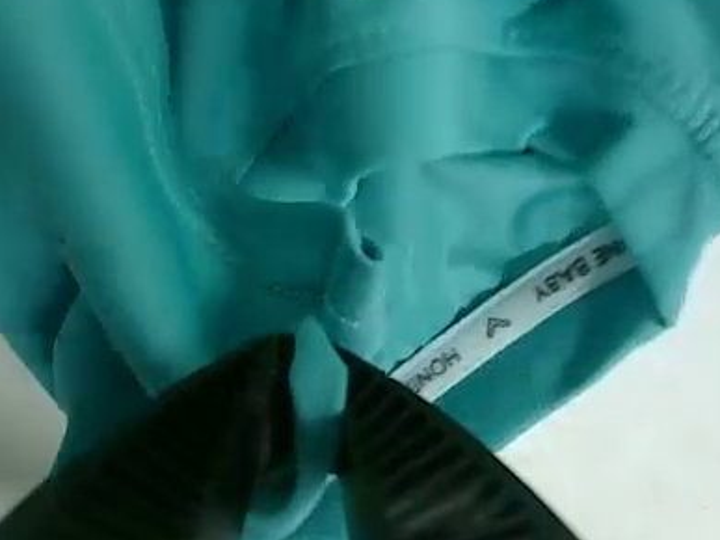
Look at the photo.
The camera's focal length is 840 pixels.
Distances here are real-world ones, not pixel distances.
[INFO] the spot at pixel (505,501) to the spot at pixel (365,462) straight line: 0.02 m.
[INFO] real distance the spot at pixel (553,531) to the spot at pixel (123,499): 0.05 m.
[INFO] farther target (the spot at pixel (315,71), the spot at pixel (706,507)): The spot at pixel (706,507).
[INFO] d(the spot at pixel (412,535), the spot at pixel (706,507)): 0.13 m.
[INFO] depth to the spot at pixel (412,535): 0.09 m.
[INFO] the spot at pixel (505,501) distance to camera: 0.10 m.
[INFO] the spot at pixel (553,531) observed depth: 0.09 m.
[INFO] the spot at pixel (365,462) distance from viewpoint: 0.11 m.
